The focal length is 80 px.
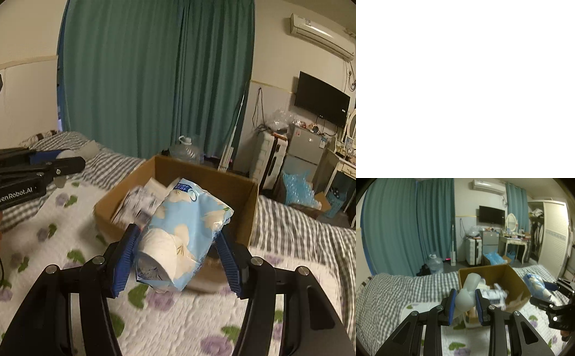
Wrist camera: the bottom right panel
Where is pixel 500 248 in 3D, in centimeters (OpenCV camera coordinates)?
(94.8, -56.6, 203.7)

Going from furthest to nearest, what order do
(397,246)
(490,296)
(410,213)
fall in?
(410,213)
(397,246)
(490,296)

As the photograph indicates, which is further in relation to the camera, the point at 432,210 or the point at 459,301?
the point at 432,210

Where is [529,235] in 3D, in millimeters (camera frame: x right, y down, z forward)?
(1809, -974, 1716)

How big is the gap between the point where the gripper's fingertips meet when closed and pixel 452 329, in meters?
0.190

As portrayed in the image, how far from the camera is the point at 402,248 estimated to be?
1056 millimetres

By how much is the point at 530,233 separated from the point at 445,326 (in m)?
3.185

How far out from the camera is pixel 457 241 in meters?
1.974

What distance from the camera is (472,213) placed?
1680mm

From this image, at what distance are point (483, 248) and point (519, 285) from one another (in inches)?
61.91

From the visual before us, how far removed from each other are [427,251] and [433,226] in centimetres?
64.6

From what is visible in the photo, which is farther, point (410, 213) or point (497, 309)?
point (410, 213)

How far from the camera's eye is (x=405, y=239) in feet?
3.708

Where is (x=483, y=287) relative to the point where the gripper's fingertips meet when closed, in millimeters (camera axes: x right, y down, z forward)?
(60, 21, 131)

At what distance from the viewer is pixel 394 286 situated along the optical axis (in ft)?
1.207

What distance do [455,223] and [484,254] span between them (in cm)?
100.1

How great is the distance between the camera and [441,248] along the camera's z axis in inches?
79.30

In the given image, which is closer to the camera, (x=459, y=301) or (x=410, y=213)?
(x=459, y=301)

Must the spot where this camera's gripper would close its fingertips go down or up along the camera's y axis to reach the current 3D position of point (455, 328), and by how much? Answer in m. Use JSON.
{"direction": "down", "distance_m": 0.158}

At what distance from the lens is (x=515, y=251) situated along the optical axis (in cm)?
218.8

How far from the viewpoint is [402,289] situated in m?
0.359

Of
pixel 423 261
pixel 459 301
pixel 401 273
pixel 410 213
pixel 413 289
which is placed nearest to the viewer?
pixel 459 301

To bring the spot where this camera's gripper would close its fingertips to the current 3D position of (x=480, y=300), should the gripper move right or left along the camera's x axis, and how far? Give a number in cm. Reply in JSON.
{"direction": "right", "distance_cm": 1.9}

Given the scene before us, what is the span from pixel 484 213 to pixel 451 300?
2116 millimetres

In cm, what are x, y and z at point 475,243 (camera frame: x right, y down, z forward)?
(21.3, -53.6, 164.1)

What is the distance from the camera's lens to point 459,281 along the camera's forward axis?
0.273 m

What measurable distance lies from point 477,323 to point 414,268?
168.1 cm
